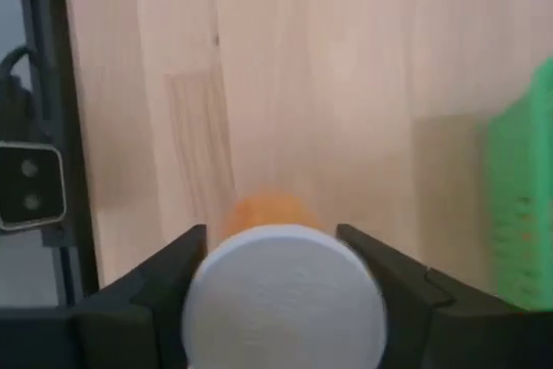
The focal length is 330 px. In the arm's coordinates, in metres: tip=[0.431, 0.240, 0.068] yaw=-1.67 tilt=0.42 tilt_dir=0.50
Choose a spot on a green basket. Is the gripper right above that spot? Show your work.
Green basket: pixel (525, 131)
Going straight down, the gripper lands at: (268, 241)
Offset right in the picture ≈ 0.085 m
Offset up in the picture ≈ 0.037 m
Picture right, in the arm's axes = (cos(yaw), sin(yaw)) = (cos(-1.67), sin(-1.67)) = (-0.099, -0.995)
Picture up, in the arm's axes = (-sin(yaw), cos(yaw)) = (0.995, -0.099)
Move = offset right * picture right + offset up * picture up = 0.085 * (-0.099, -0.995) + 0.037 * (0.995, -0.099) = (0.028, -0.088) m
Target = tip + move = (0.431, 0.240) + (0.028, -0.088) = (0.459, 0.152) m
Distance to move = sqrt(0.028^2 + (-0.088)^2) = 0.092 m
Lined up (within 0.02 m)? 0.092 >= 0.02, so no
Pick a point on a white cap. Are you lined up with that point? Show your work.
White cap: pixel (284, 312)
Going straight down, the gripper lands at: (268, 241)
Offset right in the picture ≈ 0.008 m
Offset up in the picture ≈ -0.012 m
Picture right, in the arm's axes = (cos(yaw), sin(yaw)) = (cos(-1.67), sin(-1.67)) = (-0.099, -0.995)
Picture up, in the arm's axes = (-sin(yaw), cos(yaw)) = (0.995, -0.099)
Move = offset right * picture right + offset up * picture up = 0.008 * (-0.099, -0.995) + (-0.012) * (0.995, -0.099) = (-0.013, -0.007) m
Target = tip + move = (0.431, 0.240) + (-0.013, -0.007) = (0.418, 0.233) m
Distance to move = sqrt((-0.013)^2 + (-0.007)^2) = 0.015 m
Lined up (within 0.02 m)? 0.015 < 0.02, so yes
